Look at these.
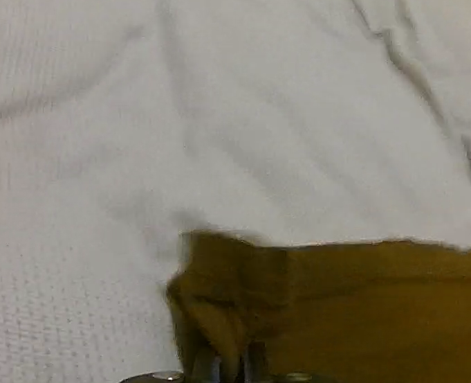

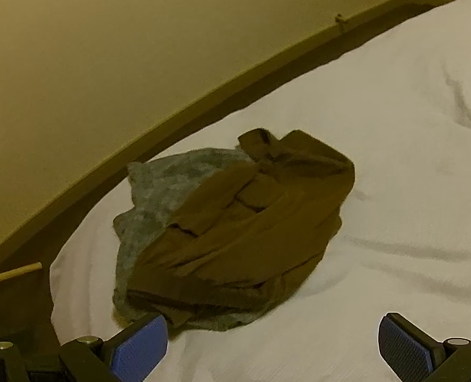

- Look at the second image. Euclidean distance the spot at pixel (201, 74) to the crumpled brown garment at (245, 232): 51.1 in
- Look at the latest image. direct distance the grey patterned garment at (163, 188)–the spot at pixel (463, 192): 16.5 in
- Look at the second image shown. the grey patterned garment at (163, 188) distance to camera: 20.6 in
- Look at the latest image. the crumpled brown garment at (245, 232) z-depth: 17.2 in
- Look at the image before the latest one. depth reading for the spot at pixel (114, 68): 10.1 in
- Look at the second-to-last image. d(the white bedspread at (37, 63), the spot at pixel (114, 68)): 1.8 in
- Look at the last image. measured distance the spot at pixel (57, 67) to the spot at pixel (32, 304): 32.4 in
